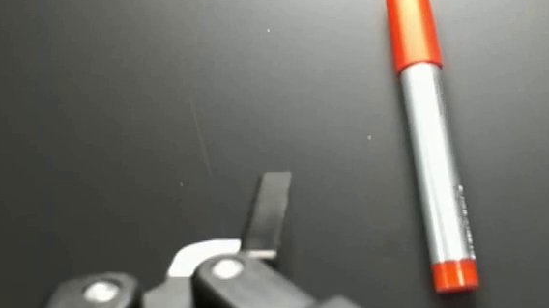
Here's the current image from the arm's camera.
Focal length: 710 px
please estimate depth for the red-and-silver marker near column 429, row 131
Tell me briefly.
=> Close to 0.275 m.
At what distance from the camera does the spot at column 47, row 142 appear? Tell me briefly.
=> About 0.326 m from the camera.
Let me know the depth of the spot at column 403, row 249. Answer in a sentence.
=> I'd estimate 0.277 m.
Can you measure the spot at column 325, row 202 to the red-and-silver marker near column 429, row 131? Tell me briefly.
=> Straight line: 0.051 m.
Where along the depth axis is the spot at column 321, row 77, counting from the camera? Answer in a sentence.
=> It's about 0.308 m away.
